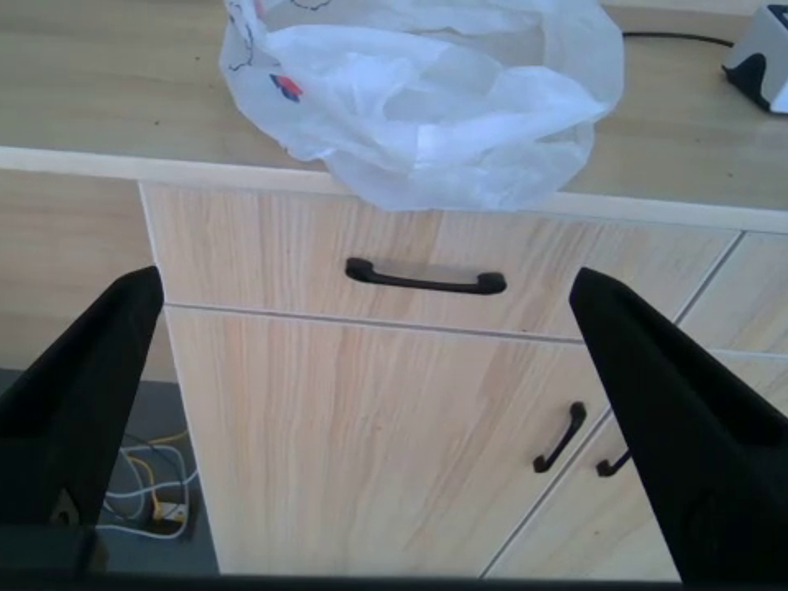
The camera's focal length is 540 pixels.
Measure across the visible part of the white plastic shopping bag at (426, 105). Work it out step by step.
True span ≈ 23.8 cm
Opposite edges: (237, 105), (616, 105)
Span in the image = 616 - 237 = 379 px
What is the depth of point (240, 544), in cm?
83.9
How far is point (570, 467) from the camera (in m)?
0.627
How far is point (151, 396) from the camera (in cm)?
127.2
